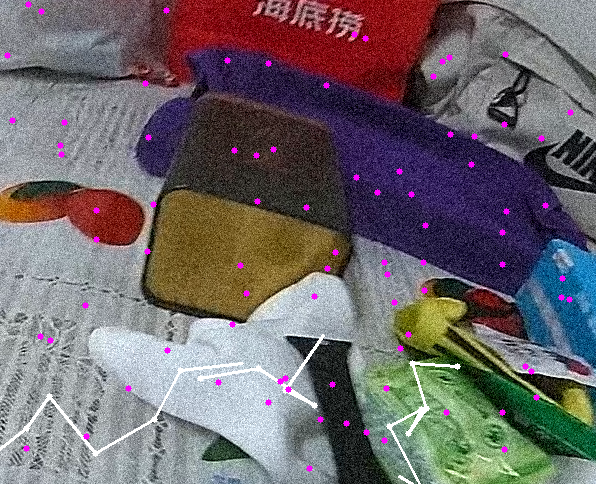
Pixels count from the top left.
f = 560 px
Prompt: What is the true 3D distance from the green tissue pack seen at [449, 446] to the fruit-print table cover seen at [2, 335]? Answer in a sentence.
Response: The 3D distance between the green tissue pack seen at [449, 446] and the fruit-print table cover seen at [2, 335] comes to 0.177 m.

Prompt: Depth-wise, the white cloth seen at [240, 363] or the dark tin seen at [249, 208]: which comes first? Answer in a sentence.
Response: Between the white cloth seen at [240, 363] and the dark tin seen at [249, 208], the lens is nearest to the white cloth.

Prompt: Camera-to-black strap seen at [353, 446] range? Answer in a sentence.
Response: The z-distance from the camera to the black strap seen at [353, 446] is 0.182 m.

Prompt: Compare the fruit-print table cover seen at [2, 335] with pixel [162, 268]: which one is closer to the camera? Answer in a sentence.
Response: From the camera's viewpoint, the closer of the fruit-print table cover seen at [2, 335] and pixel [162, 268] is the fruit-print table cover seen at [2, 335].

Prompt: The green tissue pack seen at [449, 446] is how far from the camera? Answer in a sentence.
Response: Measured from the camera, the green tissue pack seen at [449, 446] is 0.184 m away.

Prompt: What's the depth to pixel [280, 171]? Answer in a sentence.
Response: Measured from the camera, pixel [280, 171] is 0.247 m away.

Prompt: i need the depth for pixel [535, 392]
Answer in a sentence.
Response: From the viewpoint of this photo, pixel [535, 392] is 0.210 m away.

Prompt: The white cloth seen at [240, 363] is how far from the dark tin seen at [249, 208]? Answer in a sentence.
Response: The direct distance between the dark tin seen at [249, 208] and the white cloth seen at [240, 363] works out to 0.072 m.

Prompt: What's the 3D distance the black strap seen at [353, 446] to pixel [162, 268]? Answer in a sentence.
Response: Measured in 3D, the distance from the black strap seen at [353, 446] to pixel [162, 268] is 0.110 m.

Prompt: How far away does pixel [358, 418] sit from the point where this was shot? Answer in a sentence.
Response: The distance between the camera and pixel [358, 418] comes out to 0.191 m.

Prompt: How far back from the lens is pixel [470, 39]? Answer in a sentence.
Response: Looking through the camera, pixel [470, 39] is about 0.538 m away.

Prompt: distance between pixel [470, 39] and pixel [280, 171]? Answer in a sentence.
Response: The 3D distance between pixel [470, 39] and pixel [280, 171] comes to 0.392 m.

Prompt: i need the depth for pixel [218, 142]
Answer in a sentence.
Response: The camera is separated from pixel [218, 142] by 0.255 m.

